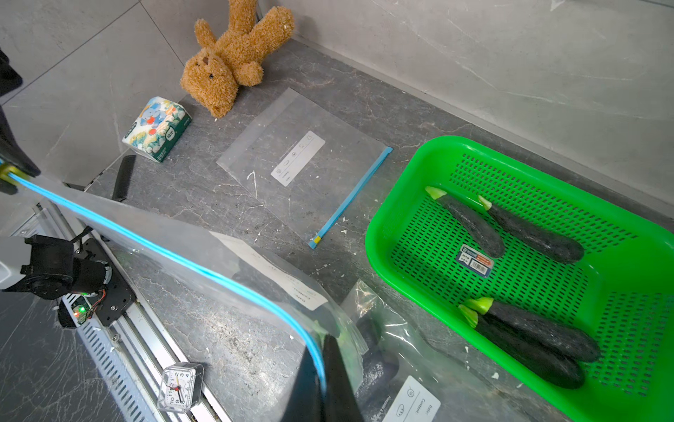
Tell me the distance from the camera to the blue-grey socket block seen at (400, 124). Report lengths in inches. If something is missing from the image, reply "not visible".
not visible
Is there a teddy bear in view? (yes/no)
yes
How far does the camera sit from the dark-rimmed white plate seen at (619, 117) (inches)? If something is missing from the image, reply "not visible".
not visible
